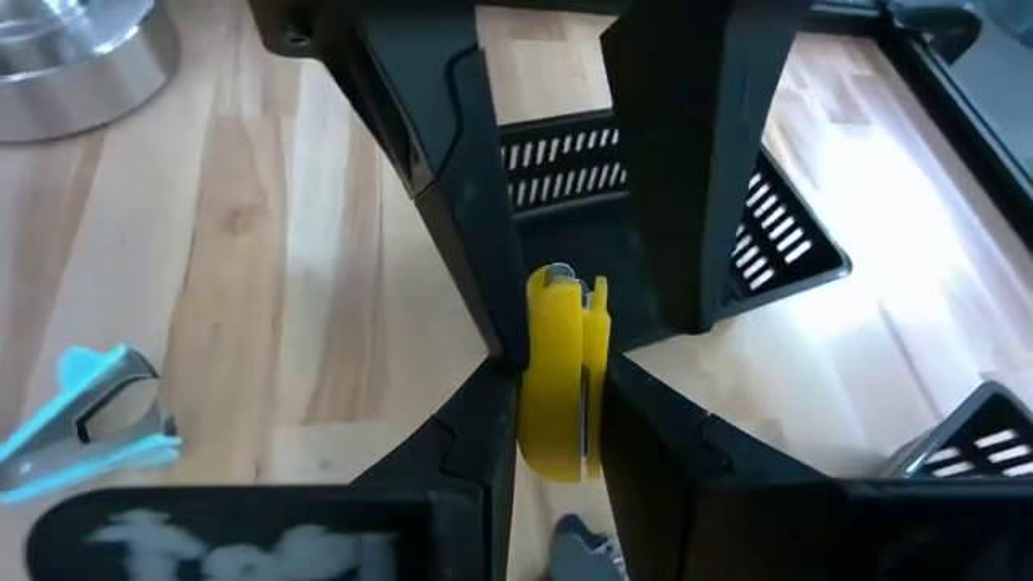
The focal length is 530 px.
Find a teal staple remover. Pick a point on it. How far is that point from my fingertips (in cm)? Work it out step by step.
Where the fingertips would meet: pixel (564, 379), depth ~ 10.9 cm
Teal staple remover: pixel (55, 457), depth ~ 17.3 cm
Ahead = object depth - fingertip depth = 17.3 - 10.9 = 6.4 cm
Right of the fingertips ~ -16.2 cm
Down from the fingertips ~ 3.7 cm
Total distance = sqrt(ahead**2 + right**2 + down**2) = sqrt(6.4**2 + (-16.2)**2 + 3.7**2) = 17.8 cm
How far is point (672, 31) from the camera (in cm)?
10.0
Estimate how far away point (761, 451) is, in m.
0.068
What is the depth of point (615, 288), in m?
0.261
